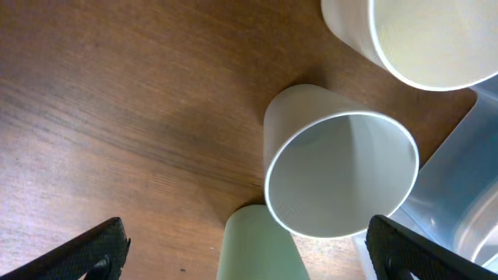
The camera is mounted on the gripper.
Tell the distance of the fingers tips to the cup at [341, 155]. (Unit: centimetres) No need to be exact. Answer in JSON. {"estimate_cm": 11}
